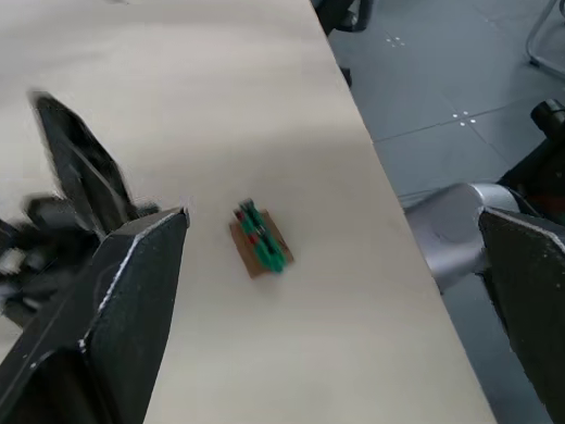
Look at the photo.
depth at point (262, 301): 23.9 centimetres
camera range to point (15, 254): 19.9 centimetres
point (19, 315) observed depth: 18.5 centimetres
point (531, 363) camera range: 7.9 centimetres
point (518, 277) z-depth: 8.3 centimetres
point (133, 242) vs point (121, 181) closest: Point (133, 242)
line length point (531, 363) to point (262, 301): 17.1 centimetres
